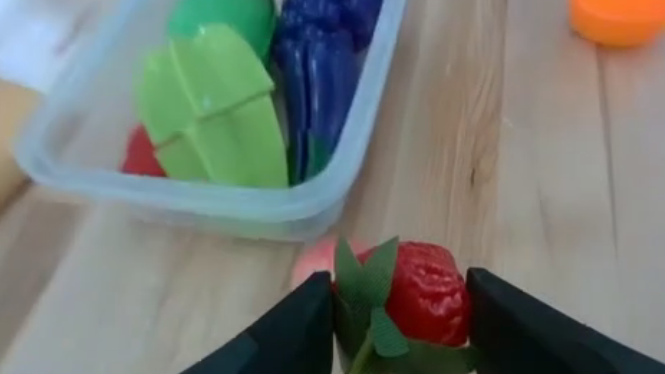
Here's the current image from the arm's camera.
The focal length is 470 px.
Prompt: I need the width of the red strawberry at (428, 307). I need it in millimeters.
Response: 16 mm

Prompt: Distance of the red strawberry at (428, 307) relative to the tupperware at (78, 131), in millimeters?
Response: 149 mm

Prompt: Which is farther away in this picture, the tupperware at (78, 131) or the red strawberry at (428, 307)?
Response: the tupperware

